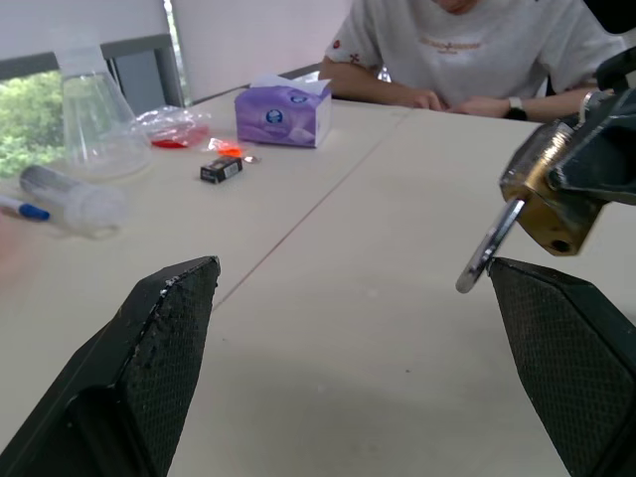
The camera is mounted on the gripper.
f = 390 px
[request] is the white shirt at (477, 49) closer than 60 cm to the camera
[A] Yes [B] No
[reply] [B]
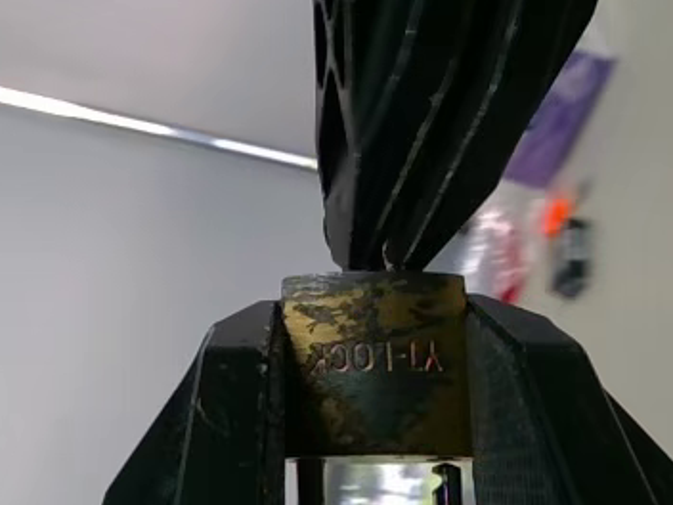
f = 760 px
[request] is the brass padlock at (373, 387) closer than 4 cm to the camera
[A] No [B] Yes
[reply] [A]
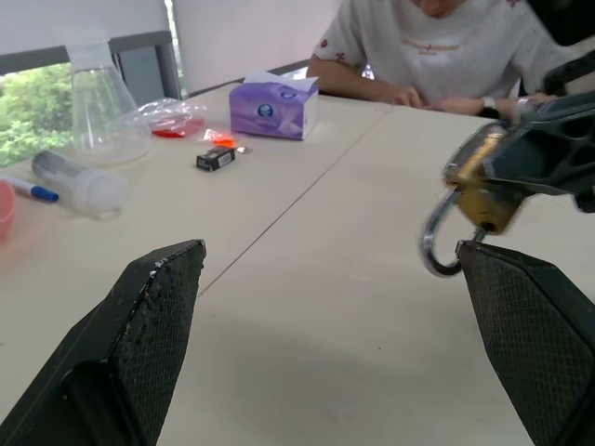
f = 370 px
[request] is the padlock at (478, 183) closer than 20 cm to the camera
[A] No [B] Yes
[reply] [B]
